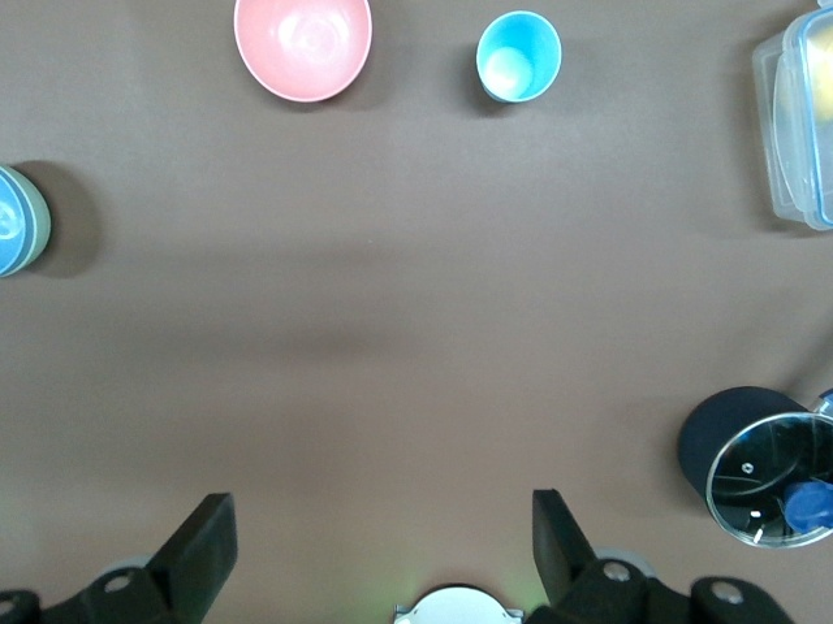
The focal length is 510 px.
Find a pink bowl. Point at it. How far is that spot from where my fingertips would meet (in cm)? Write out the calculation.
Where the fingertips would meet: pixel (386, 497), depth: about 16.4 cm
Pink bowl: pixel (305, 48), depth: about 52.3 cm
Forward = object depth - fingertip depth = 52.3 - 16.4 = 35.9 cm
Right of the fingertips: about -10.9 cm
Down from the fingertips: about -33.7 cm
Straight-line distance = sqrt(forward^2 + right^2 + down^2) = sqrt(35.9^2 + (-10.9)^2 + (-33.7)^2) = 50.4 cm
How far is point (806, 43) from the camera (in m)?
0.452
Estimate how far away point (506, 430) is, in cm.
64.3
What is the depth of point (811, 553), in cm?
67.1
